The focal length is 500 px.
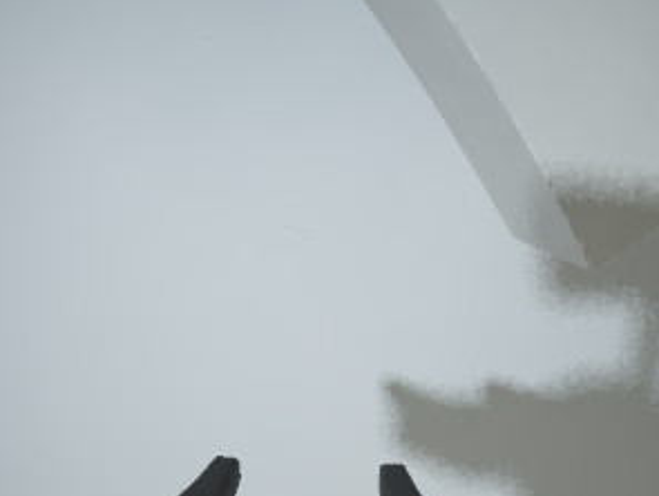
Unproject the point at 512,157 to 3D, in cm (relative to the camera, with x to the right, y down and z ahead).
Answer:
(5.2, -2.7, 13.7)

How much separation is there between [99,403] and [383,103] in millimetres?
187

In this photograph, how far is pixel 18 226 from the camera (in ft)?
0.683

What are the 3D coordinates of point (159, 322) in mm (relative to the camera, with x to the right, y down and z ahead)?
(-75, 31, 211)

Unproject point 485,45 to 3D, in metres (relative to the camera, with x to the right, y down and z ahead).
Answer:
(0.038, -0.052, 0.116)

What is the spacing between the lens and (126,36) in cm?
19.3

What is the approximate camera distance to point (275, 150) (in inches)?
7.80

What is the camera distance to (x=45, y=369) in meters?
0.218

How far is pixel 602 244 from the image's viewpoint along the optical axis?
0.397ft

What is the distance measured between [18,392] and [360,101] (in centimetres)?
21.8

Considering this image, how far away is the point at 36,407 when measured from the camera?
0.222 meters

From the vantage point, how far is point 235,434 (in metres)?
0.217

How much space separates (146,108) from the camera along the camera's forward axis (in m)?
0.198

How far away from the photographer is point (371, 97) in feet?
0.633
